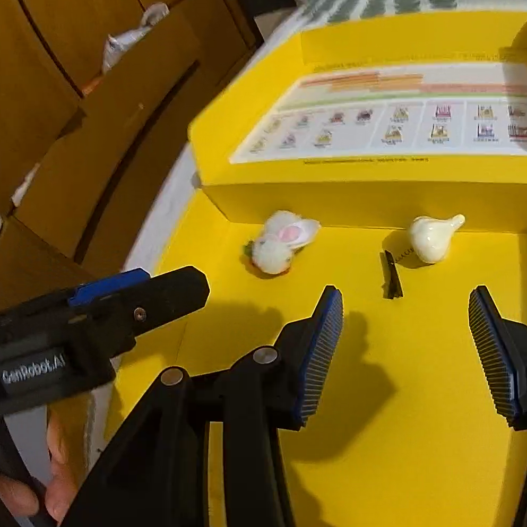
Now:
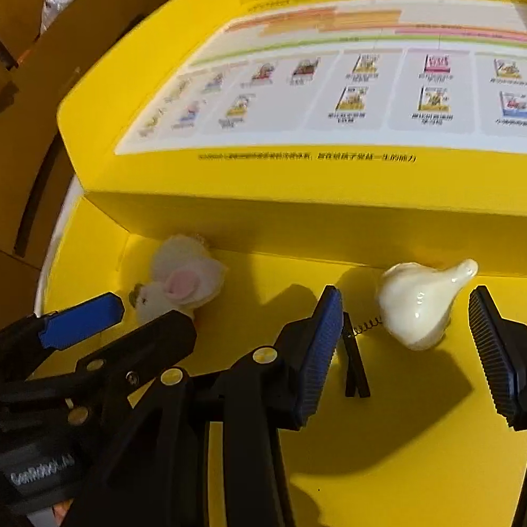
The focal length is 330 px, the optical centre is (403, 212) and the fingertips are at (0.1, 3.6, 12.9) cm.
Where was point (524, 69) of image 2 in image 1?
[496, 110]
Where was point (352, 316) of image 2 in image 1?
[392, 252]
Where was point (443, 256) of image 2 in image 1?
[445, 213]
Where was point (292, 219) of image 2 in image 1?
[361, 192]
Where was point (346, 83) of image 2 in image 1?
[390, 123]
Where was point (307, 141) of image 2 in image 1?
[370, 154]
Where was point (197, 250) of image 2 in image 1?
[294, 217]
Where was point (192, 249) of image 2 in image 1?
[291, 217]
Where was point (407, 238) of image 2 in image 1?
[423, 200]
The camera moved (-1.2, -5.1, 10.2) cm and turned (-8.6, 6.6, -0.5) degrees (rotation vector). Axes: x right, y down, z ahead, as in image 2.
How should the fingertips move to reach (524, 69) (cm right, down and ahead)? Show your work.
Same point in image 1: (496, 110)
Lens distortion: large, but it has little effect on this depth
Without the rotation = (496, 110) rotated by (8.6, -6.6, 0.5) degrees = (461, 57)
Parallax in x = 461 - 524 = -63 px
Pixels from centre = 461 - 403 = 58 px
Depth = (focal length × move right - pixels from centre × move ahead) / parallax = (330 × (-1.2) - 58 × 10.2) / (-63) = (-396 - 591.6) / (-63) = -987.6 / (-63) = 15.7 cm
Right of the camera ≈ 6.5 cm
Down from the camera ≈ -7.7 cm
From the fingertips = (right, down, depth) - fingertips = (6.5, -7.7, 15.7) - (0.1, 3.6, 12.9) = (6.4, -11.3, 2.8) cm
Between the fingers? no
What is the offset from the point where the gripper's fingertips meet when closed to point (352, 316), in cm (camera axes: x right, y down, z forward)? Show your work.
Same point in image 1: (392, 252)
Lens distortion: small
Without the rotation = (392, 252) rotated by (8.6, -6.6, 0.5) degrees = (354, 202)
Parallax in y = 202 - 316 = -114 px
Pixels from centre = 202 - 212 = -10 px
Depth = (focal length × move down - pixels from centre × move ahead) / parallax = (330 × (-5.1) - (-10) × 10.2) / (-114) = (-1683 - (-102)) / (-114) = -1581 / (-114) = 13.9 cm
Right of the camera ≈ -2.2 cm
Down from the camera ≈ 4.6 cm
From the fingertips = (right, down, depth) - fingertips = (-2.2, 4.6, 13.9) - (0.1, 3.6, 12.9) = (-2.3, 1.0, 1.0) cm
Between the fingers? maybe
